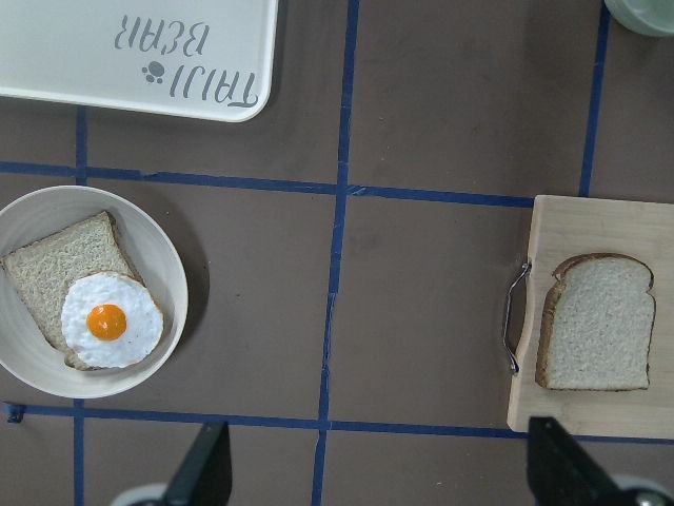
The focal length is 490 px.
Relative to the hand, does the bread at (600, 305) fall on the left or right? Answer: right
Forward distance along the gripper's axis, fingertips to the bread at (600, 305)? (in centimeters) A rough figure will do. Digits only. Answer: 31
